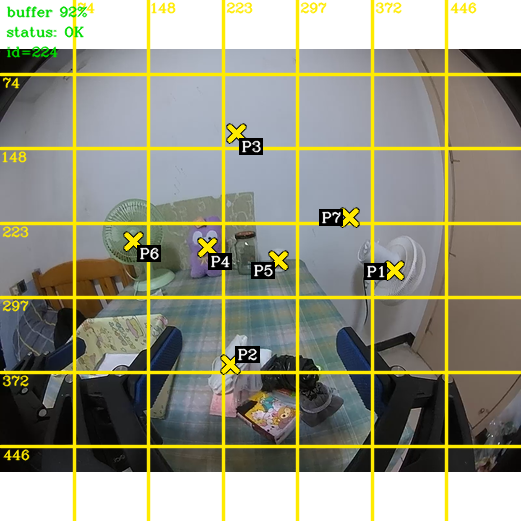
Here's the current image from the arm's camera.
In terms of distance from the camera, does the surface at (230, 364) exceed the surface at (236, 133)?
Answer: no
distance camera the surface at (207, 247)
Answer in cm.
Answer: 67.5
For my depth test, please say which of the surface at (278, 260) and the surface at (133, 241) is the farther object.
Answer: surface at (278, 260)
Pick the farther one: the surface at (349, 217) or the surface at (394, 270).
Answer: surface at (349, 217)
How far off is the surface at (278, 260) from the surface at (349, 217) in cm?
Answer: 37.3
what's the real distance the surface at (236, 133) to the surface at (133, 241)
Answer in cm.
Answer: 52.4
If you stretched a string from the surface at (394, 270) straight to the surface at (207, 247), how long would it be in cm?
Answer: 69.3
